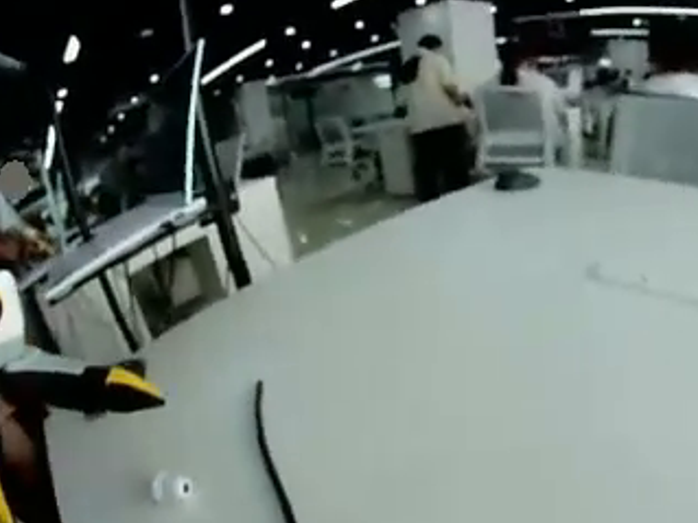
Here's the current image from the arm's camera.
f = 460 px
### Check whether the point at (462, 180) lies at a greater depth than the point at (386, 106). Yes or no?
no

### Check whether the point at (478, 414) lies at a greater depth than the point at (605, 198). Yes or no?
no

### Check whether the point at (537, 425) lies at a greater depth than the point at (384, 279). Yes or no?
no

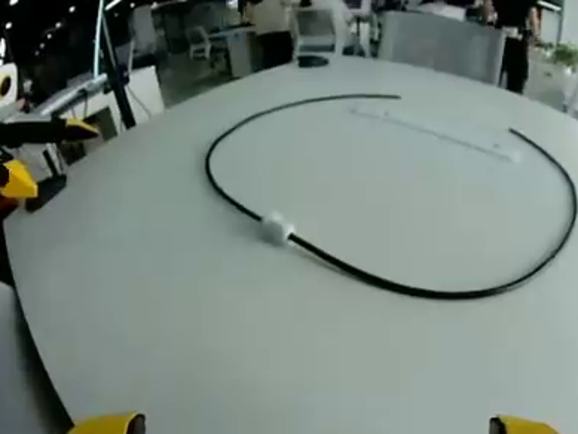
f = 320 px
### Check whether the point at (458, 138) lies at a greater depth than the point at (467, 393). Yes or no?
yes

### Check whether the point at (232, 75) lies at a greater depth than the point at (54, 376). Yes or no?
yes

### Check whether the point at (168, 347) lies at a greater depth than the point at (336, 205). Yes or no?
no

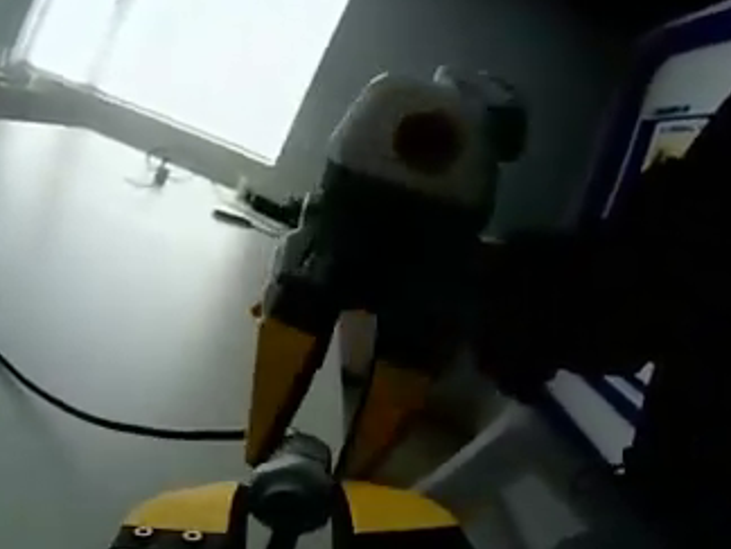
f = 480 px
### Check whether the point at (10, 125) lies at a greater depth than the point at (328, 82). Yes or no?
no

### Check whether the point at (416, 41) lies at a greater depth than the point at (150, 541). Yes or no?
yes

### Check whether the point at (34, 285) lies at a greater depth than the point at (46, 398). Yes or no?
yes

